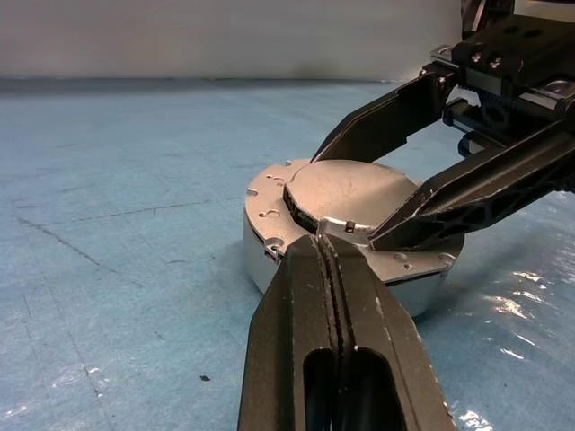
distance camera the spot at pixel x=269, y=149 Its depth is about 31.4 centimeters.
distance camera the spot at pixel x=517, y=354 Its depth is about 13.8 centimeters.
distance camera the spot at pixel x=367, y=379 Its depth is about 6.1 centimeters.
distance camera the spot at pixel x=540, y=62 Its depth is about 11.7 centimeters.
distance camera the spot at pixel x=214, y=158 Its depth is about 28.3 centimeters.
